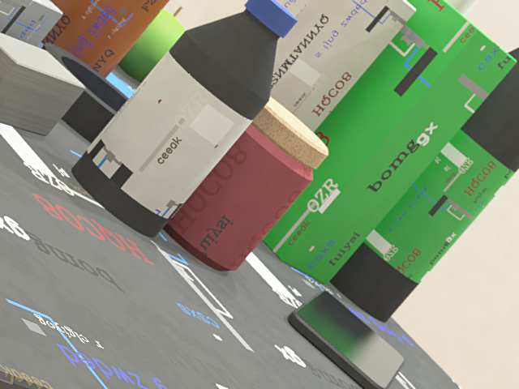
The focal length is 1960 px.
What's the z-distance of the jar at (248, 190) from the camera?
A: 178 centimeters
B: 117 centimeters
Answer:
B
In this image, is the surface at (195, 99) over 230 centimeters away from the camera?
A: No
B: Yes
Answer:
A
Taking depth into account, what's the distance between the jar at (248, 190) and the bottle at (184, 117)?
A: 2 centimeters
B: 4 centimeters
C: 8 centimeters
Answer:
C
